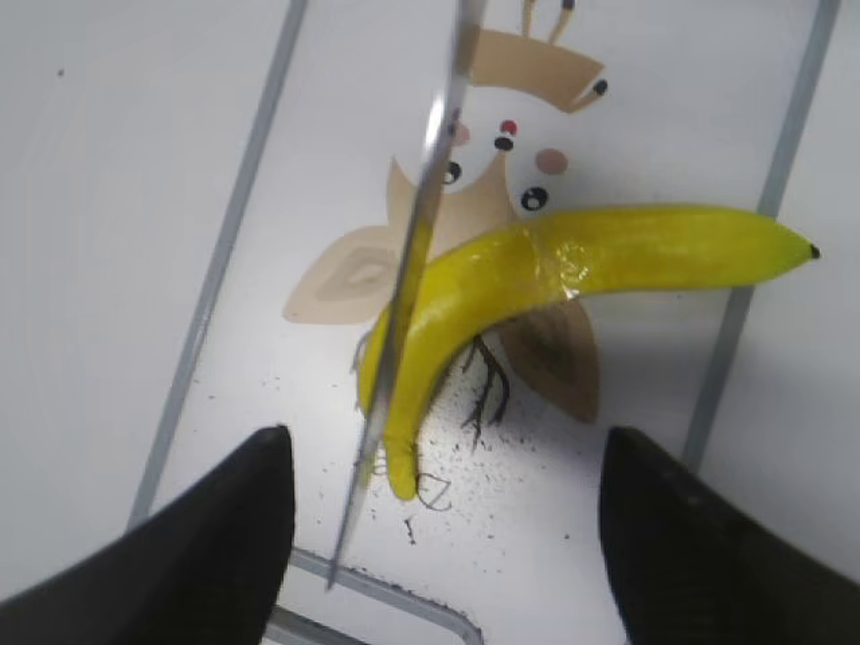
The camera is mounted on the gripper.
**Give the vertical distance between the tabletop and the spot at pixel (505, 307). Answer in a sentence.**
It's 3.3cm up.

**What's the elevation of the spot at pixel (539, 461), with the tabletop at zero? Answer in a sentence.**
Its height is 0.0cm.

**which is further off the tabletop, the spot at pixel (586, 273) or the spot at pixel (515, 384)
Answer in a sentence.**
It's the spot at pixel (586, 273).

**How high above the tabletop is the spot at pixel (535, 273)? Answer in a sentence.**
Its height is 3.5cm.

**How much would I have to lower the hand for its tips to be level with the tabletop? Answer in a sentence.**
I'd estimate 16.4cm.

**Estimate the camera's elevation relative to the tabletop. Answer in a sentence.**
It's 28.4cm up.

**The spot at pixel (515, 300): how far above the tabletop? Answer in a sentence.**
It's 3.3cm up.

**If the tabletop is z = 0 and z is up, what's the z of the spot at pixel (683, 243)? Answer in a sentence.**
Its height is 3.7cm.

